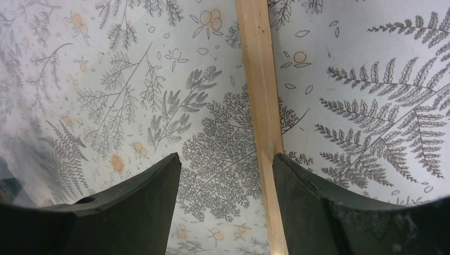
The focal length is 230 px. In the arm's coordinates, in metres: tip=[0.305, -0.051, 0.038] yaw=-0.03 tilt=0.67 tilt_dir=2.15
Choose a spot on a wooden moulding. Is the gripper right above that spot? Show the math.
Wooden moulding: pixel (258, 90)
Where the gripper would land: (245, 139)
Gap right in the picture ~ 0.013 m
Gap up in the picture ~ 0.041 m
Picture right, in the arm's axes = (cos(yaw), sin(yaw)) = (cos(-0.03), sin(-0.03)) = (1.000, -0.030)
Picture up, in the arm's axes = (-sin(yaw), cos(yaw)) = (0.030, 1.000)
Move = gap right * picture right + gap up * picture up = 0.013 * (1.000, -0.030) + 0.041 * (0.030, 1.000) = (0.014, 0.041) m
Target = tip + move = (0.305, -0.051) + (0.014, 0.041) = (0.319, -0.010) m
Length of the move = sqrt(0.014**2 + 0.041**2) = 0.043 m
Lined up (within 0.02 m)? 0.043 >= 0.02, so no
